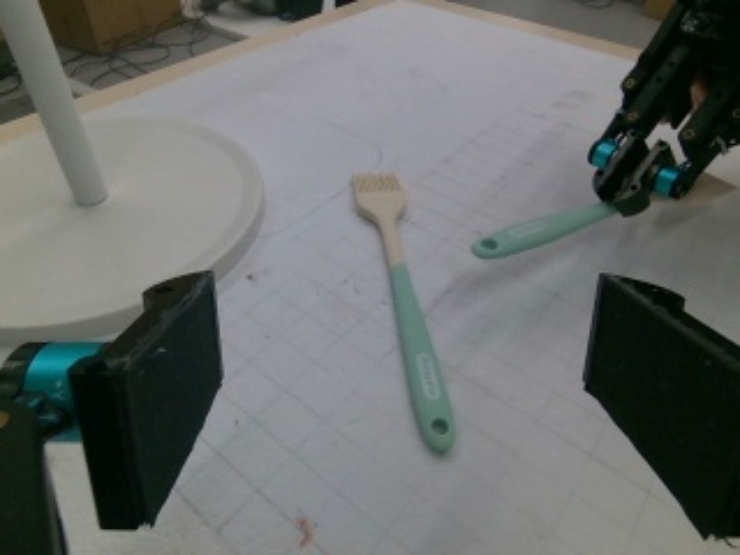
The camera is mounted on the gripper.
The real-world distance between the brush located at (408,313) and the held utensil located at (539,232) is approximately 3.1 inches.
Of the surface at (56,354) and the brush located at (408,313), the one farther from the camera is the brush located at (408,313).
The camera sees the held utensil located at (539,232) at a depth of 10.2 inches.
Taking depth into account, the surface at (260,230) and the surface at (472,299) are 5.2 inches apart.
